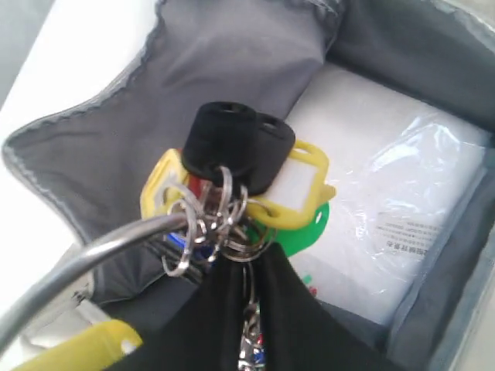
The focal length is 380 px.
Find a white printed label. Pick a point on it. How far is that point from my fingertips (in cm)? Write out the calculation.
Where the fingertips would meet: pixel (251, 269), depth ≈ 12.0 cm
White printed label: pixel (404, 236), depth ≈ 31.3 cm
Forward = object depth − fingertip depth = 31.3 − 12.0 = 19.3 cm
Right of the fingertips ≈ 12.8 cm
Down from the fingertips ≈ 2.3 cm
Distance = √(forward² + right² + down²) = √(19.3² + 12.8² + 2.3²) = 23.3 cm
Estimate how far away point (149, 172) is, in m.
0.368
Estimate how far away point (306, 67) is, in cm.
32.8
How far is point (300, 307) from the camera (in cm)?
8.0
